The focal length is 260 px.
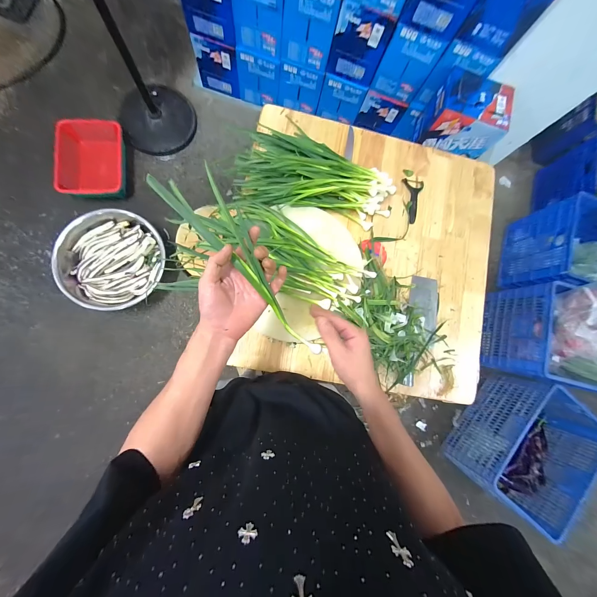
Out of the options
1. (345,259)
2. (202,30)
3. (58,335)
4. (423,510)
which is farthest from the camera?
(58,335)

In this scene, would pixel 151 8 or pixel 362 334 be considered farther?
pixel 151 8

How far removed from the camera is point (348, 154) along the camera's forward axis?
0.79m

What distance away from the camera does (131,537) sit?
0.23 m

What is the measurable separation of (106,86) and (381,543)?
2.31m

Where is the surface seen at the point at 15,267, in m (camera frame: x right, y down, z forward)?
(-1.406, -0.156, 1.272)

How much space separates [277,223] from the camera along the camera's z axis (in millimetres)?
671

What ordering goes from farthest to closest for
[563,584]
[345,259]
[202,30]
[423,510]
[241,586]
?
[563,584] → [202,30] → [345,259] → [423,510] → [241,586]

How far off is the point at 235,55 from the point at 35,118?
1188 millimetres

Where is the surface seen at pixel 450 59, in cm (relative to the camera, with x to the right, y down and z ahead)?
(64.4, -101.4, 108.8)

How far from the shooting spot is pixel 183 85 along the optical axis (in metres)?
1.58

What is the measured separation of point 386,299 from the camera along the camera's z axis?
0.68 metres

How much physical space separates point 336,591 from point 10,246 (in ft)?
6.38

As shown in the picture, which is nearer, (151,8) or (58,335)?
(58,335)

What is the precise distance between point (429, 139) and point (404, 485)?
140.6 centimetres

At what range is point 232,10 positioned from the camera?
108.5 cm

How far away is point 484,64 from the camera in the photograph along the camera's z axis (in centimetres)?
107.1

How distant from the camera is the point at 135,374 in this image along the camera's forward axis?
1.35 m

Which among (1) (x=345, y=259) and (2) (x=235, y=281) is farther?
(1) (x=345, y=259)

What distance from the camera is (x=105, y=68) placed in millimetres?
1502

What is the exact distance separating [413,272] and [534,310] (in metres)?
1.02

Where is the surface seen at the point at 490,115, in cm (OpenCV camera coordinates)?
(80.1, -76.3, 106.8)

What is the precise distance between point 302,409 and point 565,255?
1651mm
